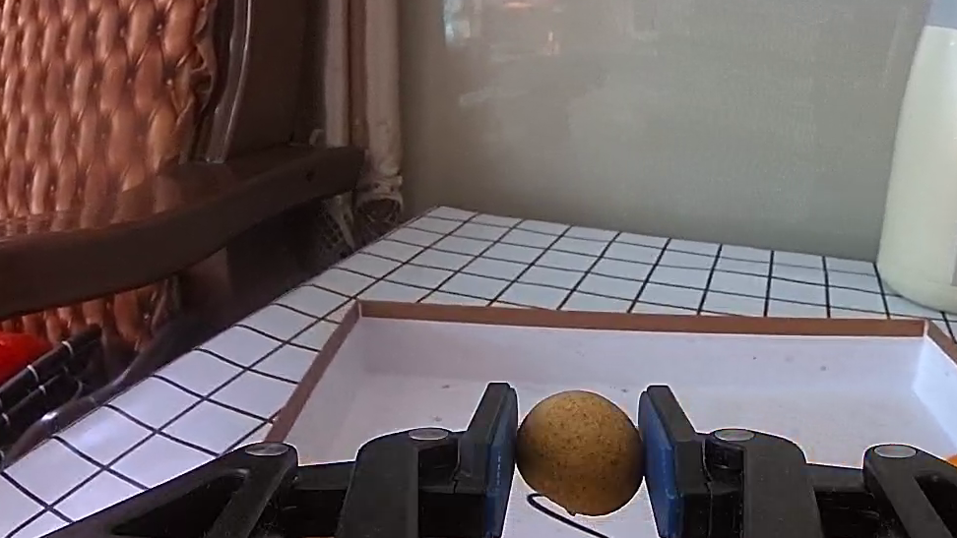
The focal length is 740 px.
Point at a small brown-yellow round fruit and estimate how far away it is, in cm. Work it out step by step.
Location: (580, 453)
Edge pixels: (579, 390), (579, 514)
Size in the image = 514 − 390 = 124 px
True size ≈ 2.3 cm
Depth = focal length × true size / size in the image = 740 × 2.3 / 124 = 13.7 cm
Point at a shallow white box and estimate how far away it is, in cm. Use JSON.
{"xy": [778, 345], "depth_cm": 40.2}
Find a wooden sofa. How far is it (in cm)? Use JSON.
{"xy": [37, 97], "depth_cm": 64.1}
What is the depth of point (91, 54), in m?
0.615
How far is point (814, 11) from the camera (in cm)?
62.9
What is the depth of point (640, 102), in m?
0.700
